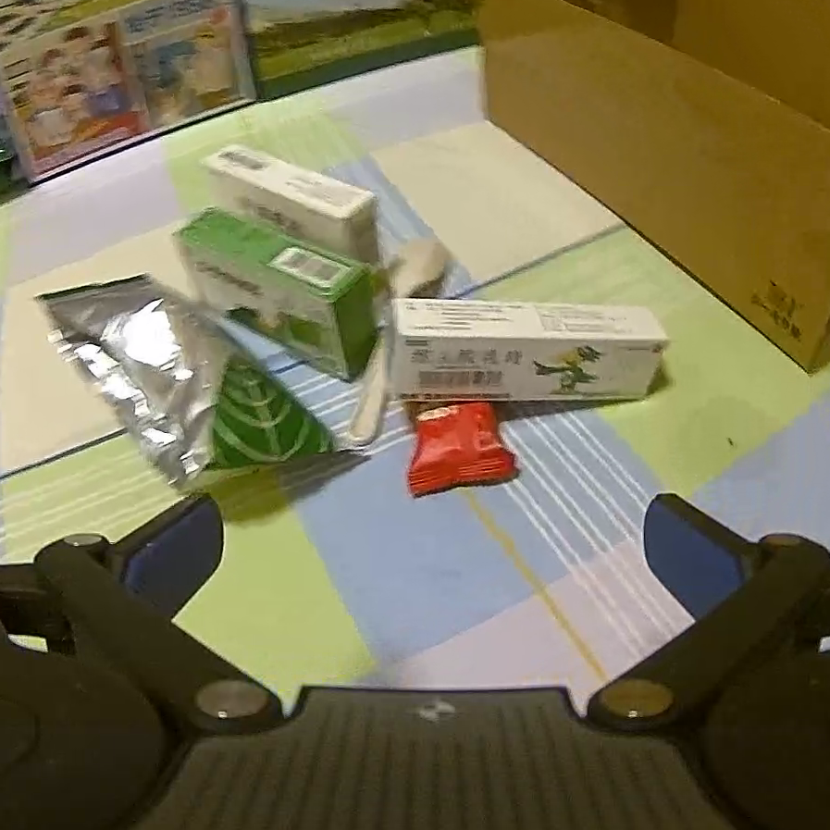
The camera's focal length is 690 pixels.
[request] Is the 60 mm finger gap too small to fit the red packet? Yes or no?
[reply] No.
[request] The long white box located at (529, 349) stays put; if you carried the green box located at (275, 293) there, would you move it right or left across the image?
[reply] Right.
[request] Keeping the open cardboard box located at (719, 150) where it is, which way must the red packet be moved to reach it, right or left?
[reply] Right.
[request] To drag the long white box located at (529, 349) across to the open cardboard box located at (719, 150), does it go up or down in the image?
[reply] Up.
